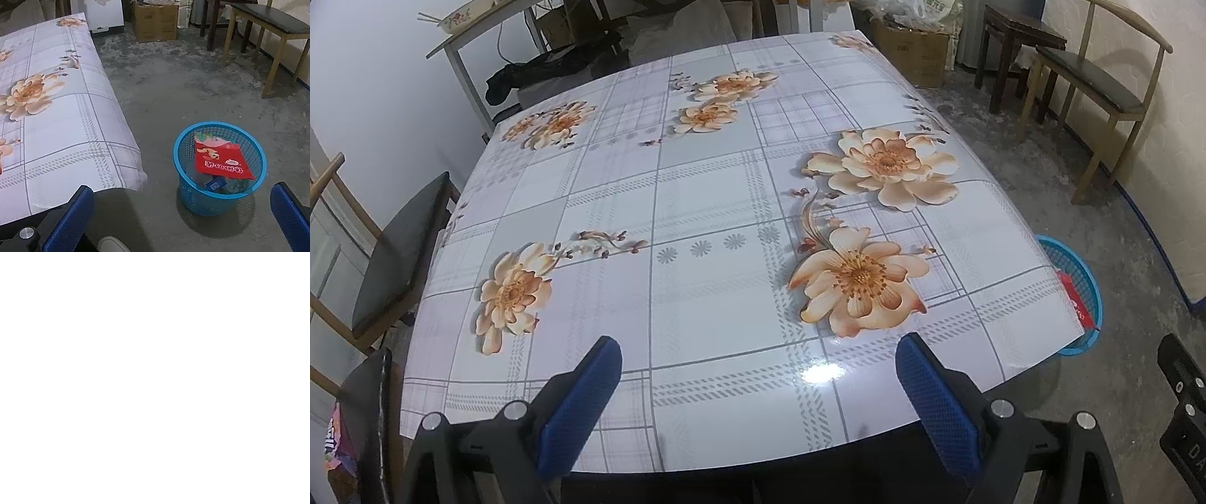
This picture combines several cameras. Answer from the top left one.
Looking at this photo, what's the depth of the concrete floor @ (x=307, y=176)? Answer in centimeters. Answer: 72.3 cm
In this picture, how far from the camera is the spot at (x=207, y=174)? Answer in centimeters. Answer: 46.8 cm
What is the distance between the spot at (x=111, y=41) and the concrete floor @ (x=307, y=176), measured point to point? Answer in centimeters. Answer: 152.1 cm
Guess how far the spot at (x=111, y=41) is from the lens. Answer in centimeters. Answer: 154.8 cm
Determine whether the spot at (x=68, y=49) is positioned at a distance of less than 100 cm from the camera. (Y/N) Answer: Y
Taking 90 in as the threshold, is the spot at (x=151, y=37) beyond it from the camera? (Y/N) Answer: N
